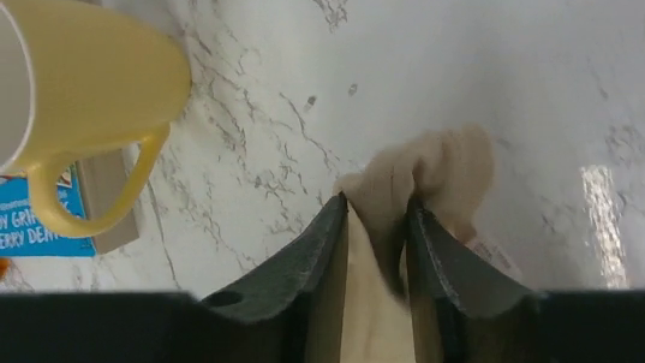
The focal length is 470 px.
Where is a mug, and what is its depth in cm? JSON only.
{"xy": [94, 83], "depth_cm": 20.3}
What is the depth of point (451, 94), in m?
0.23
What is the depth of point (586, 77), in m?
0.21
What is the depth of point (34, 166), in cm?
19.4
